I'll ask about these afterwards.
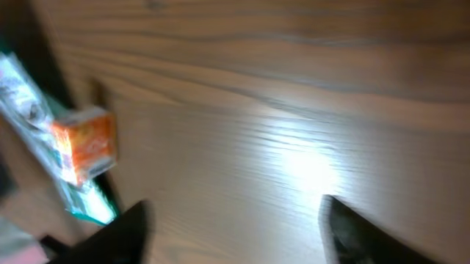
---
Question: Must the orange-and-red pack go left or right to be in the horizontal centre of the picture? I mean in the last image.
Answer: right

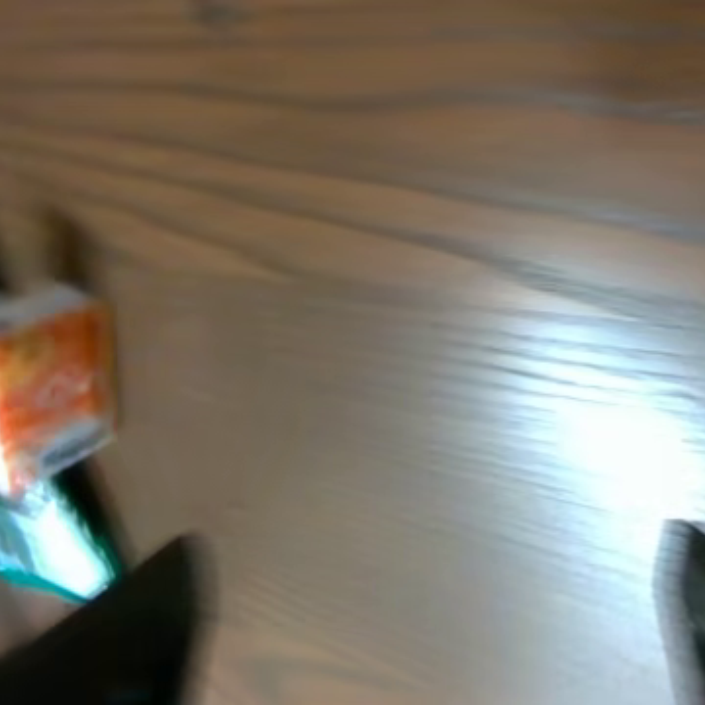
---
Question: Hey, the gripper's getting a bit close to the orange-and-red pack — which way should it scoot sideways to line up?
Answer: left

